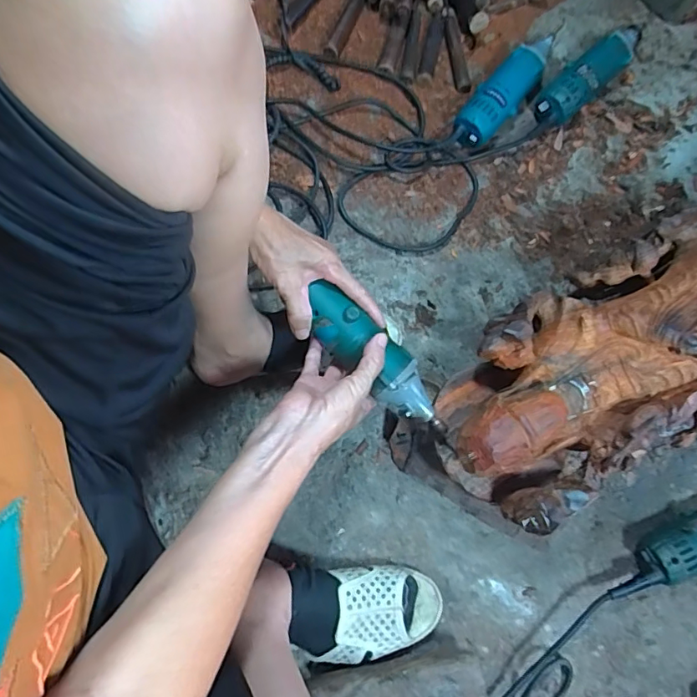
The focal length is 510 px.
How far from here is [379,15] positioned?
72.3cm

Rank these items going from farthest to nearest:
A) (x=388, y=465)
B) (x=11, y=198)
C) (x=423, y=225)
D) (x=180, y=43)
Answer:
(x=423, y=225) > (x=388, y=465) > (x=11, y=198) > (x=180, y=43)

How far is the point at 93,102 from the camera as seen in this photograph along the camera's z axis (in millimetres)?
213

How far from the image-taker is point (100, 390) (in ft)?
1.11

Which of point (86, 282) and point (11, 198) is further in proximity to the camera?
point (86, 282)

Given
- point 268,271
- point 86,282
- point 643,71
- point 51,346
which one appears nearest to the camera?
point 86,282

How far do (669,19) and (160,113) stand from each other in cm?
88.3

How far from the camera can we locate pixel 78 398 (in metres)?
0.34

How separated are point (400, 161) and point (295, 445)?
0.44 m

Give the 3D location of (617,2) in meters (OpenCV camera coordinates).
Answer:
(0.409, -0.527, 0.777)

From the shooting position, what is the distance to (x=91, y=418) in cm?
35.5

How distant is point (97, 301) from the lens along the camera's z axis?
0.918ft

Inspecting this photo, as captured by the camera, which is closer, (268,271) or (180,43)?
(180,43)

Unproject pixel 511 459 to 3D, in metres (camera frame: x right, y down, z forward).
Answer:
(0.142, 0.096, 0.445)

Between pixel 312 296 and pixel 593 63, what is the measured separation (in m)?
0.53

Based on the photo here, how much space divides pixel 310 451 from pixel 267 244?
0.18 m

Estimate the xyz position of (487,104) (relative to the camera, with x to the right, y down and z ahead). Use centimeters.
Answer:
(17.8, -31.3, 65.5)

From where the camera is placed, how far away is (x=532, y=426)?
1.472 feet

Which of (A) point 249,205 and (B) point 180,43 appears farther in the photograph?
(A) point 249,205

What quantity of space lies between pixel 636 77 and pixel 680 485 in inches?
22.65

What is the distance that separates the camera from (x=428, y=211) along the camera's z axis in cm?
67.5

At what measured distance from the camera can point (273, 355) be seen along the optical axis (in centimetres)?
56.1

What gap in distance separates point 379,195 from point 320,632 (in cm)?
51.7
